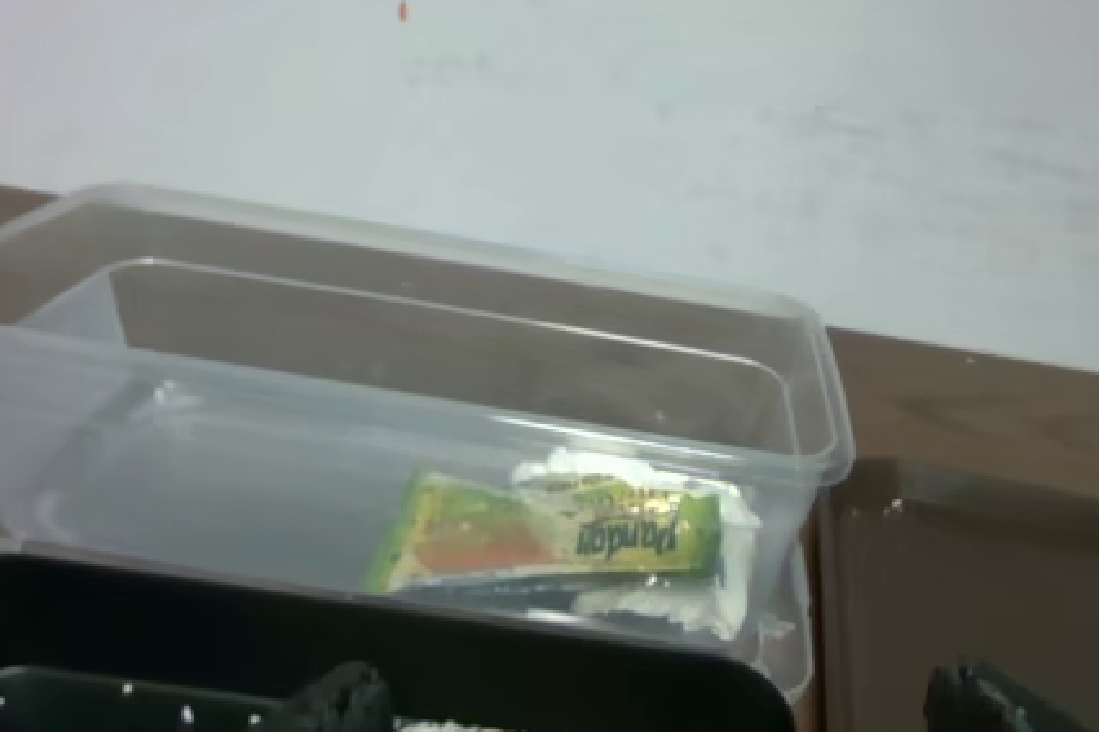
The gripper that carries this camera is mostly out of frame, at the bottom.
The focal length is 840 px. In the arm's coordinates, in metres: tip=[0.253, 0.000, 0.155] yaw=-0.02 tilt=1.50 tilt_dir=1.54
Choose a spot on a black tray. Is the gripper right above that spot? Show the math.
Black tray: pixel (99, 647)
Where the gripper would land: below the picture
Gap right in the picture ~ -0.155 m
Gap up in the picture ~ 0.128 m
Picture right, in the arm's axes = (cos(yaw), sin(yaw)) = (cos(-0.02), sin(-0.02)) = (1.000, -0.020)
Picture up, in the arm's axes = (-sin(yaw), cos(yaw)) = (0.020, 1.000)
Move = gap right * picture right + gap up * picture up = -0.155 * (1.000, -0.020) + 0.128 * (0.020, 1.000) = (-0.152, 0.131) m
Goal = tip + move = (0.253, 0.000) + (-0.152, 0.131) = (0.101, 0.131) m
Length of the move = sqrt((-0.152)**2 + 0.131**2) = 0.201 m
Lined up (within 0.02 m)? 0.201 >= 0.02, so no
